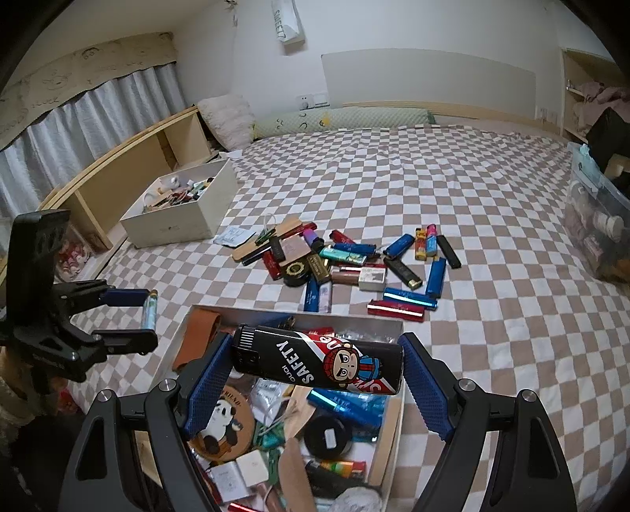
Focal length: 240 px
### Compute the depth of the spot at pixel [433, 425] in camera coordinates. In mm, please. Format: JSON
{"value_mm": 67}

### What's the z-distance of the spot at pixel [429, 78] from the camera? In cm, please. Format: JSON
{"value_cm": 81.9}

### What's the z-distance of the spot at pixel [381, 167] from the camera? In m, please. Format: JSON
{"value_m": 0.658}

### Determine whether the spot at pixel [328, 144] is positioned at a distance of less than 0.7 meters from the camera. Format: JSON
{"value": false}

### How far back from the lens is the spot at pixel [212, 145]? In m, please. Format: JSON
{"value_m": 1.043}

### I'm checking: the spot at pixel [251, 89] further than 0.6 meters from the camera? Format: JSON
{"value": true}

